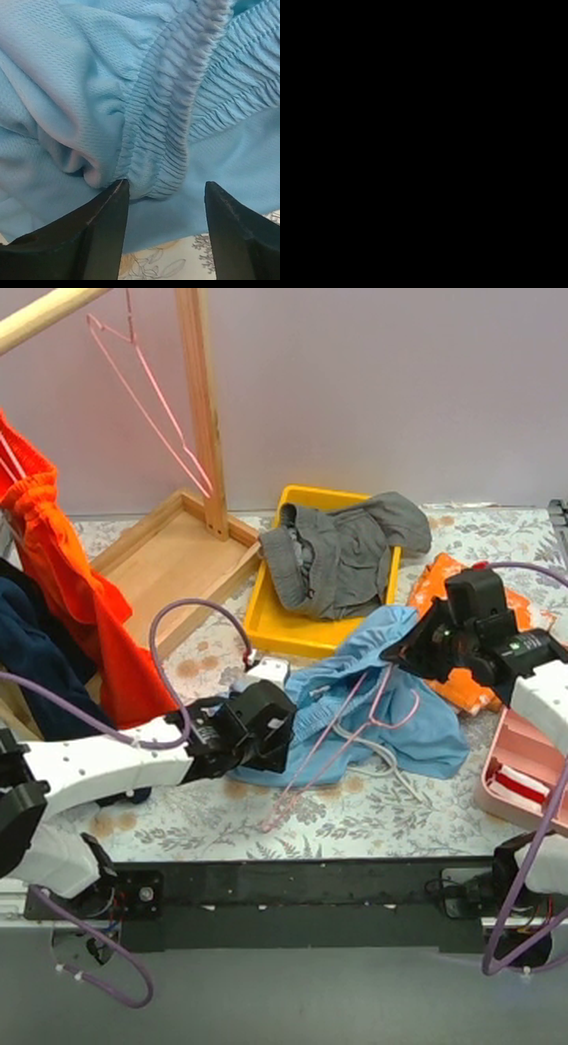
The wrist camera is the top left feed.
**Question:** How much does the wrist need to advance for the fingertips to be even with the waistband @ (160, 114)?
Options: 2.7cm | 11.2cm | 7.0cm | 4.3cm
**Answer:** 2.7cm

